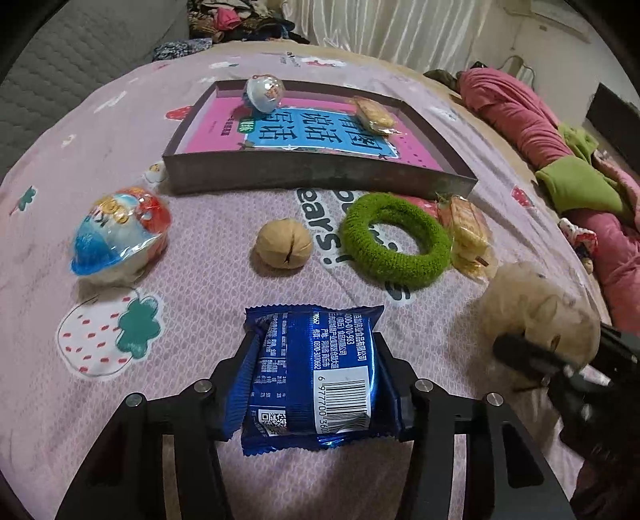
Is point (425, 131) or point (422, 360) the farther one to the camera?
point (425, 131)

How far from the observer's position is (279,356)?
0.099m

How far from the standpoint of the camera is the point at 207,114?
9.71 inches

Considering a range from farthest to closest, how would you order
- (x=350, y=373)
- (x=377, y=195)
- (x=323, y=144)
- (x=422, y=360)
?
(x=323, y=144)
(x=377, y=195)
(x=422, y=360)
(x=350, y=373)

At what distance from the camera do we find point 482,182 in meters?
0.270

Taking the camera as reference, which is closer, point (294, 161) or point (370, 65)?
point (294, 161)

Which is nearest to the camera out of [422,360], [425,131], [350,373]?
[350,373]

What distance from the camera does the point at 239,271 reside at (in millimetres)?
140

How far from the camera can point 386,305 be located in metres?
0.139

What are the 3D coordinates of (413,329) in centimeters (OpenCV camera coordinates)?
(5.5, 3.2, 13.0)

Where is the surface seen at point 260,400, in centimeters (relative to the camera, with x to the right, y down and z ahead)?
(-2.2, 5.1, 8.9)

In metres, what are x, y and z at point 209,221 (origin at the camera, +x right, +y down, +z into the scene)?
(-0.076, -0.037, 0.161)

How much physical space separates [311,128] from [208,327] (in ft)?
0.808

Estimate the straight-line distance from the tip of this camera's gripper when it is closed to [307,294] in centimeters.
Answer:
2.5

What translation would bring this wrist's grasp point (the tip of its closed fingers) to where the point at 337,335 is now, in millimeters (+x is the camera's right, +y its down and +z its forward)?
(10, -9, -28)

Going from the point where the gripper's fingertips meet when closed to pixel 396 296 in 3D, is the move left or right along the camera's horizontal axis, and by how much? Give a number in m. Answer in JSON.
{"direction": "right", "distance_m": 0.049}

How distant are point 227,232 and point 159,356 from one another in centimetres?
9.2

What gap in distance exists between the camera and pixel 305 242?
0.453 feet

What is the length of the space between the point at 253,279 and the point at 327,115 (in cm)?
27.1

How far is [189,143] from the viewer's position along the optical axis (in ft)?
0.662

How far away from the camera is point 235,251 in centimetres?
14.9

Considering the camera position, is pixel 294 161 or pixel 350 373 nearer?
pixel 350 373

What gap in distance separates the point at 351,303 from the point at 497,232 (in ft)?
0.652

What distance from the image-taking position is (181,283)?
0.417 feet

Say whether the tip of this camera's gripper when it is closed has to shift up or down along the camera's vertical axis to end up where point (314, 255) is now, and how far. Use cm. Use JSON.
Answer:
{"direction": "up", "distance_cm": 4.6}

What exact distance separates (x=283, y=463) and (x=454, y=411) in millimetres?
73

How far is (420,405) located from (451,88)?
70.74 inches
